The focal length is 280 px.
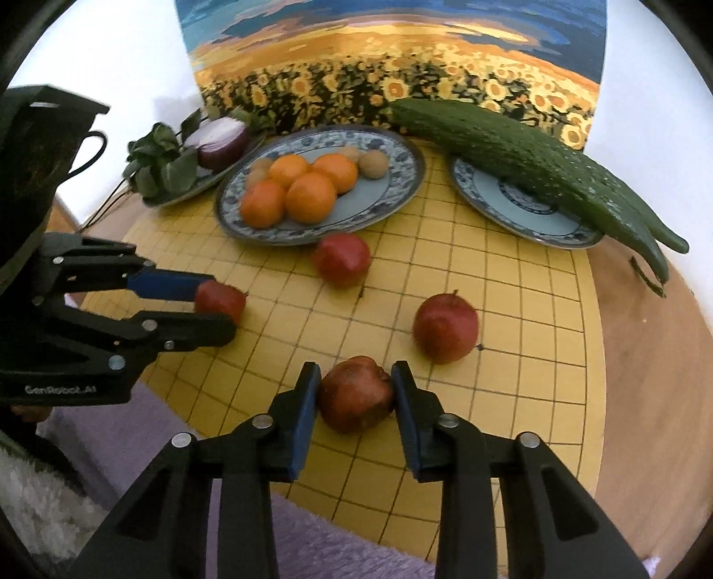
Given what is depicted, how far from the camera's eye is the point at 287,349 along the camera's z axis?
0.142m

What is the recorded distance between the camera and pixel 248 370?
13.8cm

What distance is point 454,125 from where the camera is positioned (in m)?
0.171

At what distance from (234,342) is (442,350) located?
0.114 m

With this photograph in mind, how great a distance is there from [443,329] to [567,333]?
88 mm

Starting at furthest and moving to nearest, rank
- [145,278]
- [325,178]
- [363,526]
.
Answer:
1. [325,178]
2. [145,278]
3. [363,526]

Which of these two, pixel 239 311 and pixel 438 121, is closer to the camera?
pixel 239 311

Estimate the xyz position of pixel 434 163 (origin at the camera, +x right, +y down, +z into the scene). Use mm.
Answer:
(70, -122, 219)

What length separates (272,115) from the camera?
281mm

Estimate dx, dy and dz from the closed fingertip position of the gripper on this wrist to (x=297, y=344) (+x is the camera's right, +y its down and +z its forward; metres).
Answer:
(-0.033, -0.012, 0.014)

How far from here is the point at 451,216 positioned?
181 millimetres

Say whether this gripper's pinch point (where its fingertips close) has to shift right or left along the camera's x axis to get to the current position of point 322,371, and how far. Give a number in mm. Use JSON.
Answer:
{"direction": "left", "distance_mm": 19}

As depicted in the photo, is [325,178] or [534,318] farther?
[325,178]

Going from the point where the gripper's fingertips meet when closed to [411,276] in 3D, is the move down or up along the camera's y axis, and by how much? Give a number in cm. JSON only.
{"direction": "up", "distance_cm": 4.9}

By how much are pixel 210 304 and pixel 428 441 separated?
0.121m

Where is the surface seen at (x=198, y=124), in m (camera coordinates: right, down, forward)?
(-0.195, -0.214, 0.244)

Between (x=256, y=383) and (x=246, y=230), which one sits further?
(x=246, y=230)

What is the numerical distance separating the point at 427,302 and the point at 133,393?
19.0 centimetres

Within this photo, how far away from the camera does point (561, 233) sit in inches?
6.21

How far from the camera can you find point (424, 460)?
0.215ft

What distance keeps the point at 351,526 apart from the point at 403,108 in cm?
28.9

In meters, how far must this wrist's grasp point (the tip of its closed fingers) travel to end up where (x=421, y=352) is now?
0.033

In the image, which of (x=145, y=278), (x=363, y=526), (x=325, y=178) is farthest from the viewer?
(x=325, y=178)

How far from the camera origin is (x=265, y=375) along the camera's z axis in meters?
0.135

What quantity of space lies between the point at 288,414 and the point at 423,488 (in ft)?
0.234

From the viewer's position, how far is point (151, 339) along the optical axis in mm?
92

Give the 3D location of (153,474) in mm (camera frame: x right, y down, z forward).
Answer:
(-55, 47, 46)
